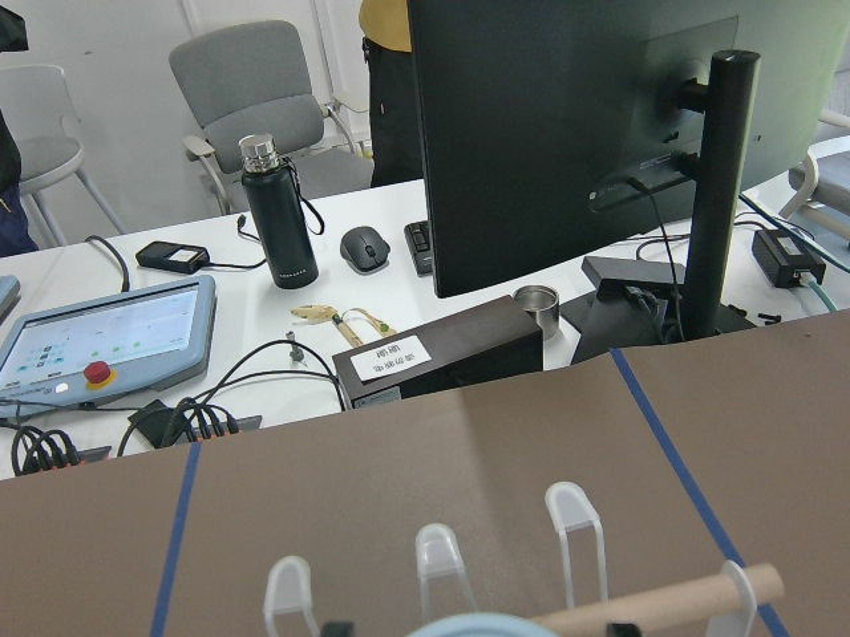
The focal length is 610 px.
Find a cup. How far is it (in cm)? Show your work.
Location: (538, 299)
Edges: (527, 285), (558, 326)
Apparent size = sqrt((558 - 527)^2 + (326 - 285)^2) = 51 px
Actual size ≈ 6.4 cm
Distance = focal length * actual size / apparent size = 610 * 6.4 / 51 = 76.5 cm
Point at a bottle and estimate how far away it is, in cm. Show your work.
Location: (267, 175)
Edges: (255, 135), (297, 287)
Apparent size = sqrt((297 - 255)^2 + (287 - 135)^2) = 158 px
Actual size ≈ 22.9 cm
Distance = focal length * actual size / apparent size = 610 * 22.9 / 158 = 88.4 cm
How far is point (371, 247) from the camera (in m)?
0.957
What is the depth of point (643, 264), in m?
0.786
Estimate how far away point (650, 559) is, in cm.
42.1
